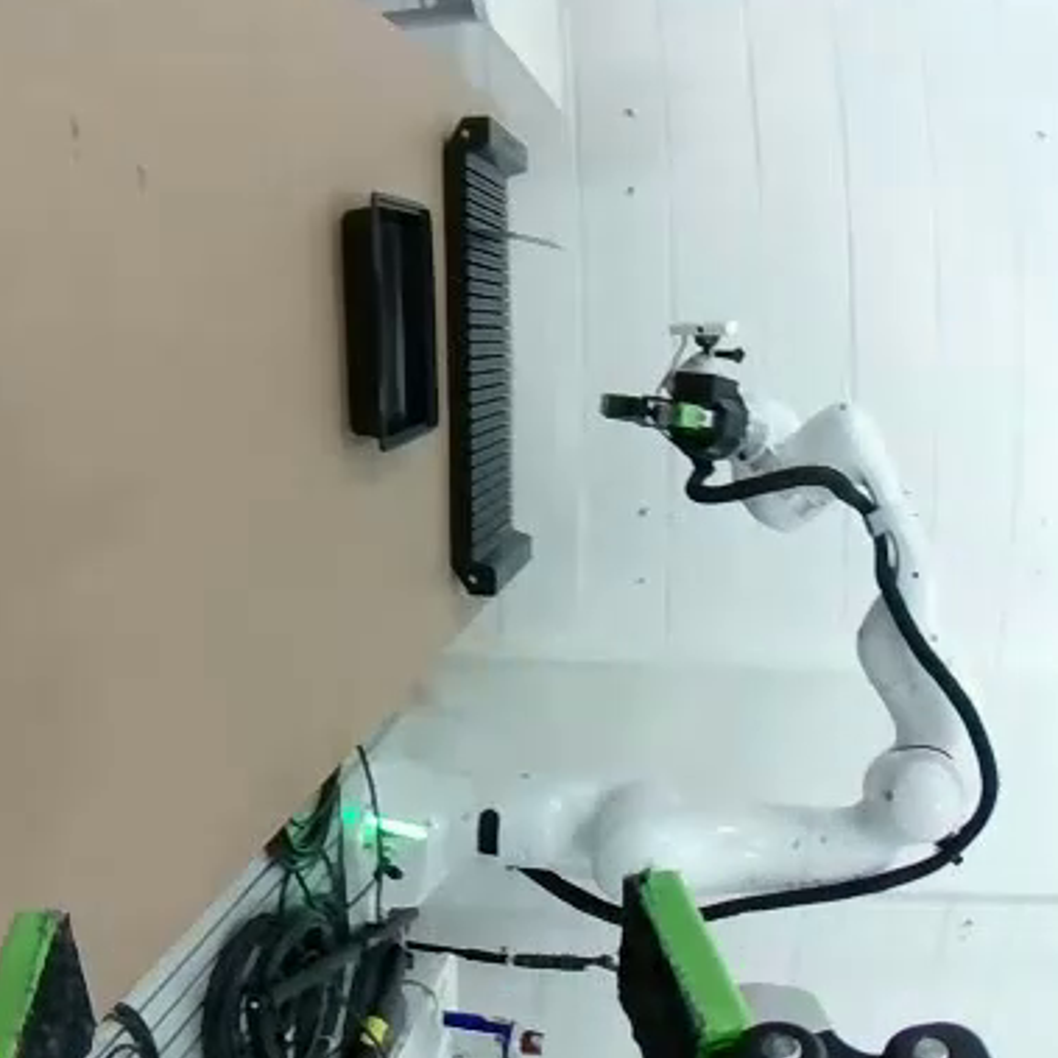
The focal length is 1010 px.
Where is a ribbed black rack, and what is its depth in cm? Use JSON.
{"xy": [484, 154], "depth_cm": 92.9}
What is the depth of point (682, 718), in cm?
218.2
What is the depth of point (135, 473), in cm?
47.8
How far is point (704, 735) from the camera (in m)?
2.168
